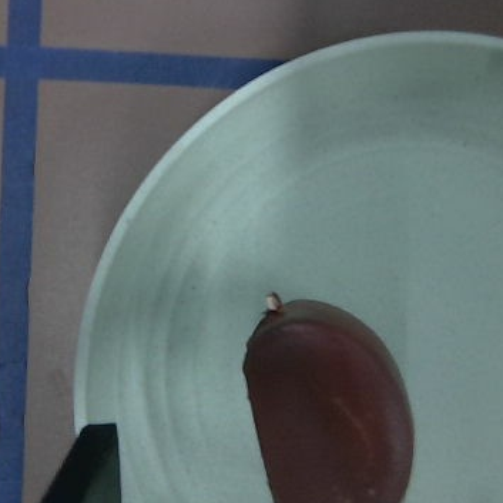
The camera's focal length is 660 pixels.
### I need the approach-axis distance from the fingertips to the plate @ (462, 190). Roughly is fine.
5 centimeters

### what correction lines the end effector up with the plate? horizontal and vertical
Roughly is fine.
5 centimeters to the right, 6 centimeters up

